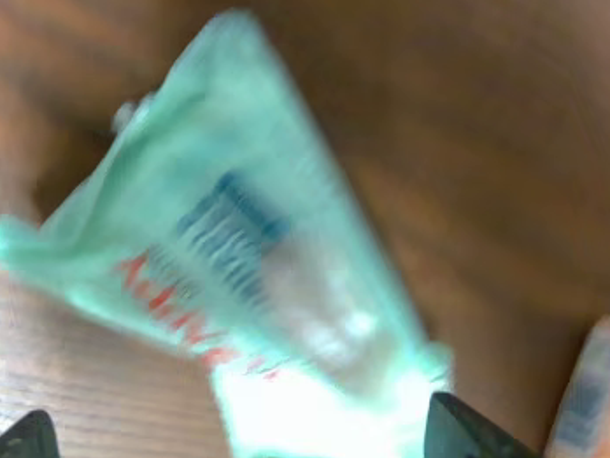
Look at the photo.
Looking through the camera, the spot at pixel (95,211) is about 11 centimeters away.
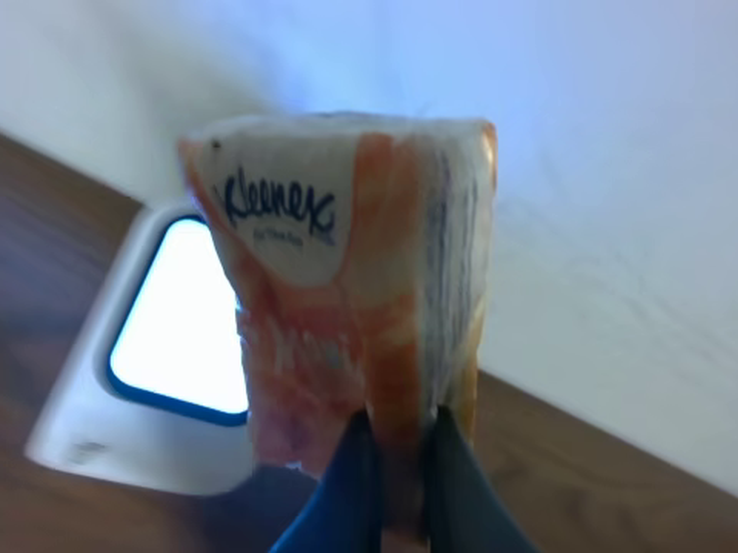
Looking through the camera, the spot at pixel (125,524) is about 24 centimeters away.
